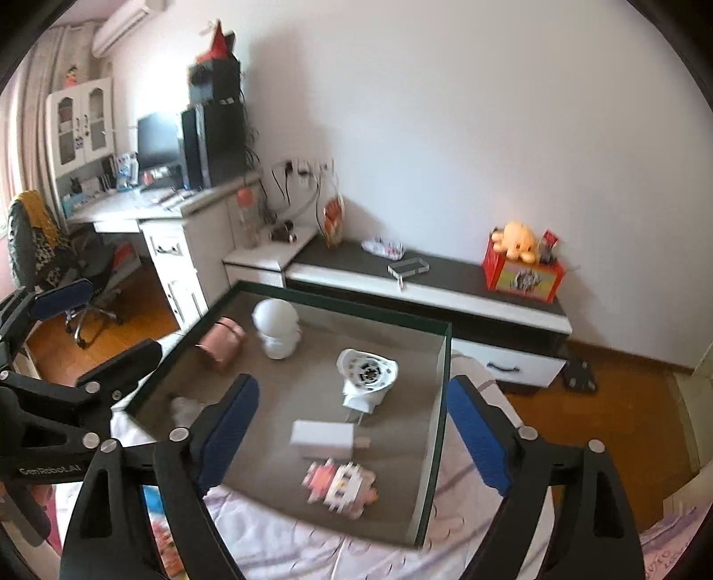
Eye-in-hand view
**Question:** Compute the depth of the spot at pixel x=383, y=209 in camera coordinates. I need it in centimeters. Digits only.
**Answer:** 115.8

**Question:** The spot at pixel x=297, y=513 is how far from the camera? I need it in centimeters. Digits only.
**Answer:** 17.9

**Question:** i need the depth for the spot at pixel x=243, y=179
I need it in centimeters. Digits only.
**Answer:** 108.2

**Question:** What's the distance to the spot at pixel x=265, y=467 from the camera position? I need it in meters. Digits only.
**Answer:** 0.212

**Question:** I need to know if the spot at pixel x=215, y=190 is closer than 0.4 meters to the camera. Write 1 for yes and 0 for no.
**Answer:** 0

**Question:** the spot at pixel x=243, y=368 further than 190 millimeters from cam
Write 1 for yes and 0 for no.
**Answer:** 1

